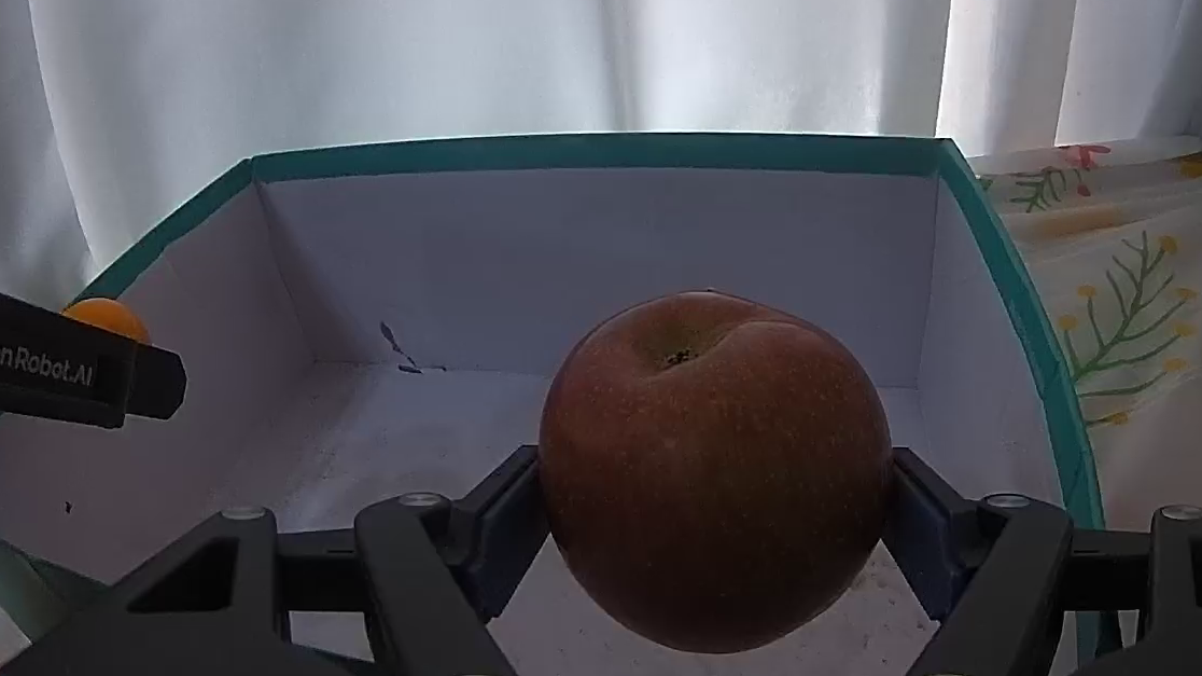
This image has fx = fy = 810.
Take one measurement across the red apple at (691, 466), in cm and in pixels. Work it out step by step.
True span ≈ 5.3 cm
Opposite edges: (543, 411), (878, 537)
Span in pixels = √((878 - 543)² + (537 - 411)²) = 358 px
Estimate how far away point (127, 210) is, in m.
0.355
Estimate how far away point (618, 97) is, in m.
0.407
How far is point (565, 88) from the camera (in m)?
0.397
